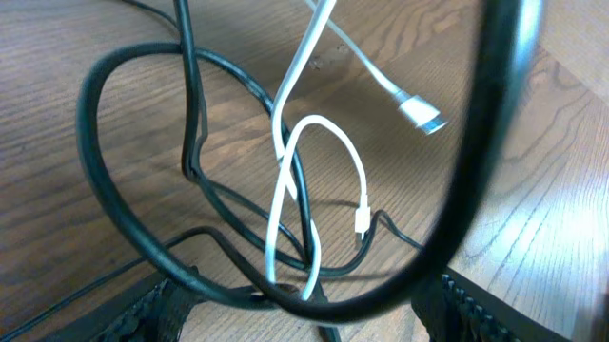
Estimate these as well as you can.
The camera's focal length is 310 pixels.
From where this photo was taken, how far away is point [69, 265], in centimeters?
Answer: Around 18.7 cm
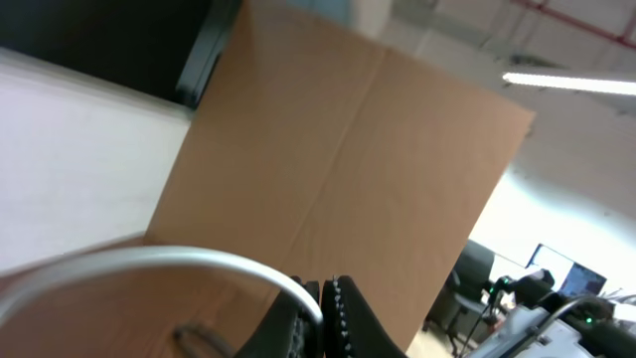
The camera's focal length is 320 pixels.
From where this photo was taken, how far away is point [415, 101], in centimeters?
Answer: Around 83.4 cm
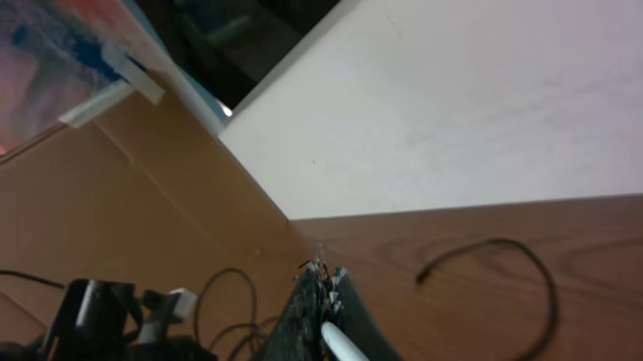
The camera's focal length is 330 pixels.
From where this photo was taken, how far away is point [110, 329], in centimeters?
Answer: Around 35.0 cm
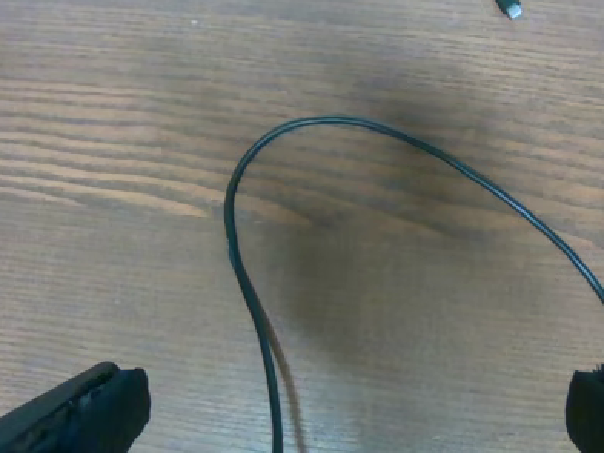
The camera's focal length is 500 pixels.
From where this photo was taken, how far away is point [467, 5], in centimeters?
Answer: Around 32.4 cm
